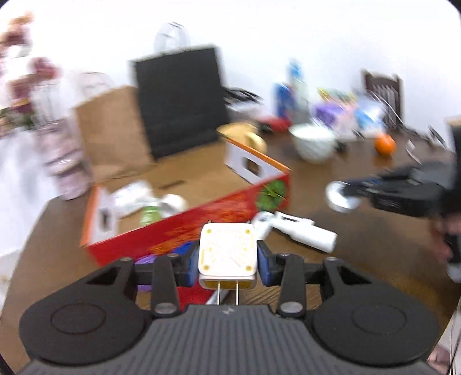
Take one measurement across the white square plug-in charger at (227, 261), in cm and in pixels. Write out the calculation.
Actual size ~ 4.3 cm
Edges: (227, 289), (228, 222)
Size in the image = sqrt((228 - 227)**2 + (289 - 222)**2) = 67 px
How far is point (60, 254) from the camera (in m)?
0.33
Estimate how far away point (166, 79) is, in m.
0.52
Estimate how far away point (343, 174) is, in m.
0.43
